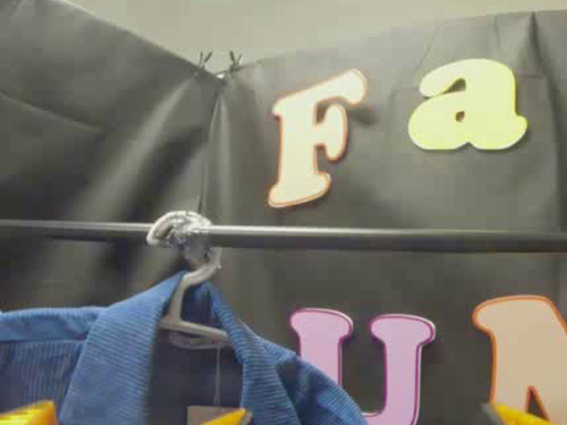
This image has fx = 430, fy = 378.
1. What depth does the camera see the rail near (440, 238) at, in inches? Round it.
11in.
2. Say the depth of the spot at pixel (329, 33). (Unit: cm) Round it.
118cm.
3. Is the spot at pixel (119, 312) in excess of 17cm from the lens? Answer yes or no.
Yes.
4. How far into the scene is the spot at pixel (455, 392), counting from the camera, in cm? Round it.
55cm.
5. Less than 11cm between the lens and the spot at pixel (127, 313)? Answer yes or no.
No.
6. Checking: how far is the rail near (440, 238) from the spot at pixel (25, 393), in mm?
323mm.
